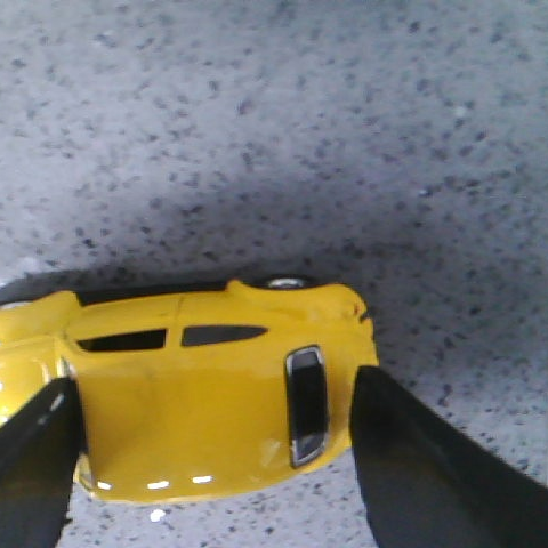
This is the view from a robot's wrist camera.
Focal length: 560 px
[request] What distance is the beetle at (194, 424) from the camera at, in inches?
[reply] 4.3 inches
